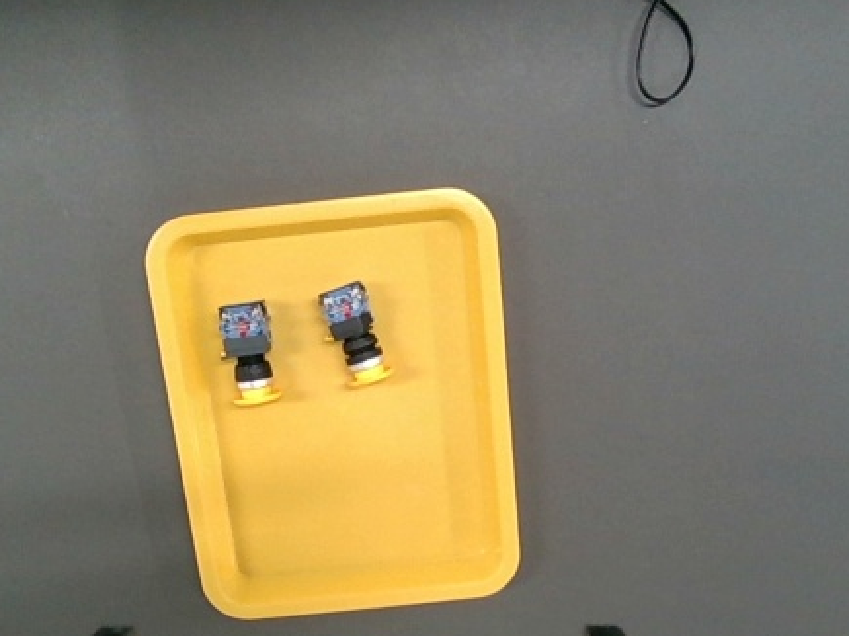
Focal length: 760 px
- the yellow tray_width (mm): 268
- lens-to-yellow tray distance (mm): 643
